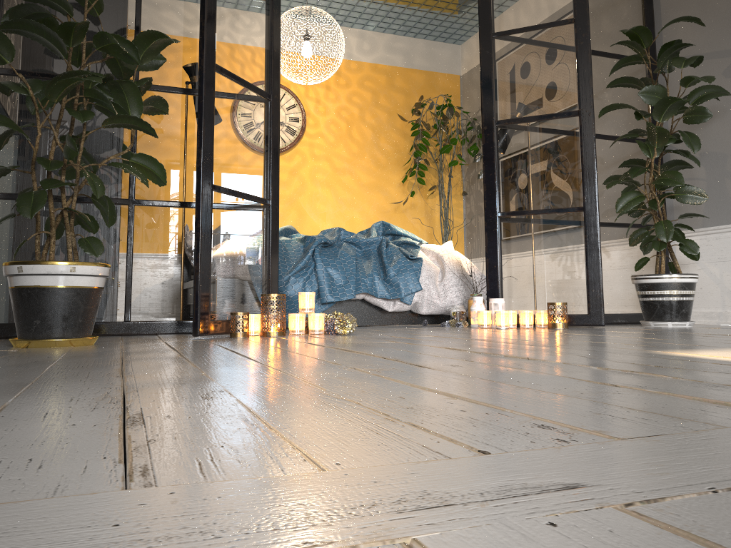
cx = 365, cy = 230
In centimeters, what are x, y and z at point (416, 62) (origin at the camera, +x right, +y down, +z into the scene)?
(55, -180, 675)

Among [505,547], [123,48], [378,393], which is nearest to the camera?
[505,547]

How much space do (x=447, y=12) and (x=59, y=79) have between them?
4618mm

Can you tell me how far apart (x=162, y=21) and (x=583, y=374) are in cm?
278

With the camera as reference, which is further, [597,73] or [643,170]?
[597,73]

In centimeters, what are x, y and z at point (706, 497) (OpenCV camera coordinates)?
(25, 19, 46)

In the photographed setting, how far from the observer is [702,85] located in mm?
4019

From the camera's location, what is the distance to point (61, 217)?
2392 mm

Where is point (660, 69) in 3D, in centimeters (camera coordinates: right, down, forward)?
(173, -95, 371)

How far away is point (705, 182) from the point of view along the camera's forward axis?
3.97 m

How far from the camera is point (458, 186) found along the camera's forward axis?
6.77 meters

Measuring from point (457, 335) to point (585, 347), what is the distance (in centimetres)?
89

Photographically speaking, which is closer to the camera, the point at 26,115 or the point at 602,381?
the point at 602,381

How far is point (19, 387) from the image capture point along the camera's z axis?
3.62 feet

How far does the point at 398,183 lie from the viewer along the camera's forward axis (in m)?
6.52

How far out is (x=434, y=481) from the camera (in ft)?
1.63

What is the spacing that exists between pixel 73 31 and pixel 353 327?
66.4 inches

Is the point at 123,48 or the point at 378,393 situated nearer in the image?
the point at 378,393

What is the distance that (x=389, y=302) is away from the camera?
391 centimetres

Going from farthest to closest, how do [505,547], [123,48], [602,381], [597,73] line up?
[597,73] > [123,48] > [602,381] > [505,547]

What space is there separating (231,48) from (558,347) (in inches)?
79.3

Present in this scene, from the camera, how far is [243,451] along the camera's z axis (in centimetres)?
60

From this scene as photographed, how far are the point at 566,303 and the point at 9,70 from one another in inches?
117
